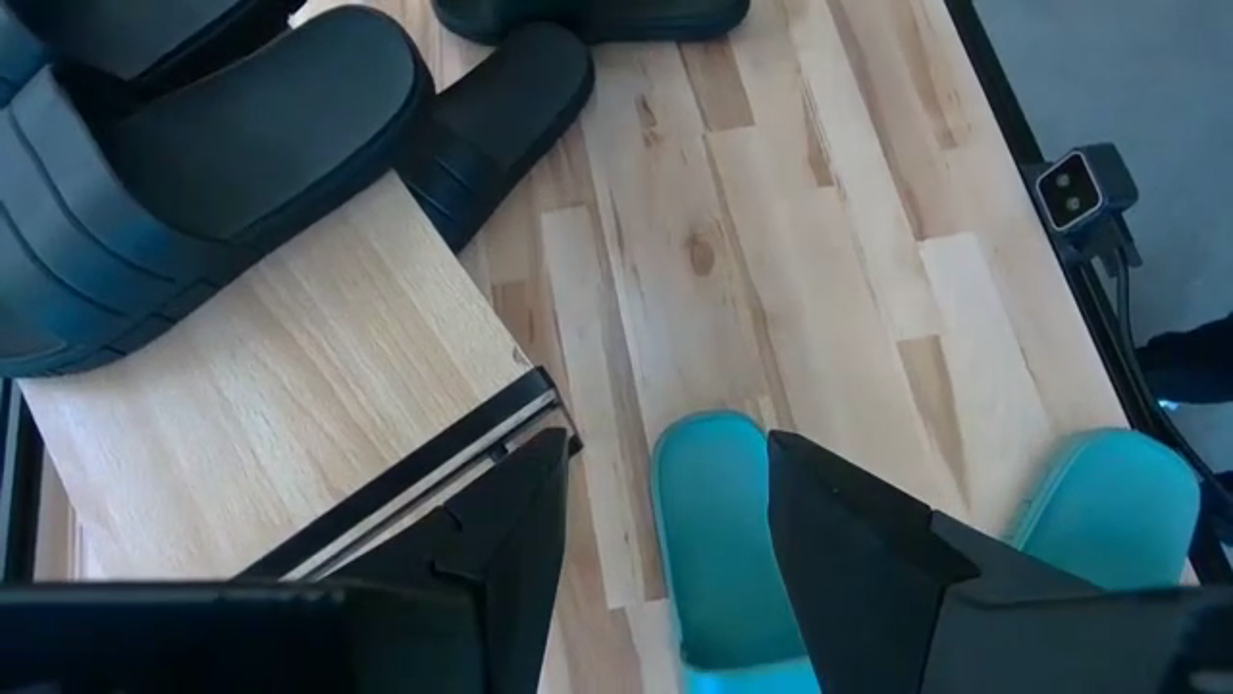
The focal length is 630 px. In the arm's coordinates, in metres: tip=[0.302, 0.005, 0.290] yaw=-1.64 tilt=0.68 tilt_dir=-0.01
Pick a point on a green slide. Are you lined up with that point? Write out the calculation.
Green slide: pixel (723, 531)
Spot straight below the gripper: (660, 535)
Offset right in the image: about 0.039 m
Offset up in the image: about 0.003 m
Image right, in the arm's axes = (cos(yaw), sin(yaw)) = (cos(-1.64), sin(-1.64)) = (-0.069, -0.998)
Image up, in the arm's axes = (-sin(yaw), cos(yaw)) = (0.998, -0.069)
Move = offset right * image right + offset up * image up = 0.039 * (-0.069, -0.998) + 0.003 * (0.998, -0.069) = (0.000, -0.039) m
New position = tip + move = (0.302, 0.005) + (0.000, -0.039) = (0.302, -0.034) m
Distance to move = sqrt(0.000^2 + (-0.039)^2) = 0.039 m
Lined up (within 0.02 m)? 0.039 >= 0.02, so no
